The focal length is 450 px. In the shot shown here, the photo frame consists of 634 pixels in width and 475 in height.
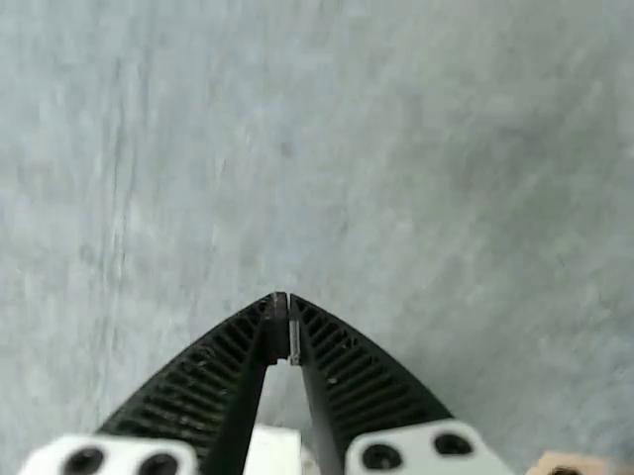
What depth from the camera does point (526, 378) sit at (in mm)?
277

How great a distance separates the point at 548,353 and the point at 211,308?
0.671 ft

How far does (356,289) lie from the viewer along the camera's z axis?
0.263 m

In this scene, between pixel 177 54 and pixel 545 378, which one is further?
pixel 545 378

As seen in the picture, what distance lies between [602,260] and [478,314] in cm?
7.8

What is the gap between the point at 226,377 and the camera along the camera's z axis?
9.6 cm

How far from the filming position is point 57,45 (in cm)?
23.7

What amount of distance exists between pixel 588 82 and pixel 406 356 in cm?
18.4

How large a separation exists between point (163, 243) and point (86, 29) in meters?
0.119

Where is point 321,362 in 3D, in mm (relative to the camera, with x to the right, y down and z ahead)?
(3, 29, 99)

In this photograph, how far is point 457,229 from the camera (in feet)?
0.847

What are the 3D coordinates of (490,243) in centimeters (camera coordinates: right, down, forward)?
(10.7, 0.7, 26.1)

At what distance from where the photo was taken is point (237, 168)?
0.818 ft

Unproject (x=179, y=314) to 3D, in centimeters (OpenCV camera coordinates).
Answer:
(-7.3, 4.8, 26.4)

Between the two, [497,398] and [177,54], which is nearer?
[177,54]

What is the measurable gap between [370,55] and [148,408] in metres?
0.215

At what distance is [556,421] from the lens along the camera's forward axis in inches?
11.18

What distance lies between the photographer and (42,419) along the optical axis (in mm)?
275

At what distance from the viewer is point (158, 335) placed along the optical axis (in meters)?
0.266

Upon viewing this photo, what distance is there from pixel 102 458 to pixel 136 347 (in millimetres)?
209
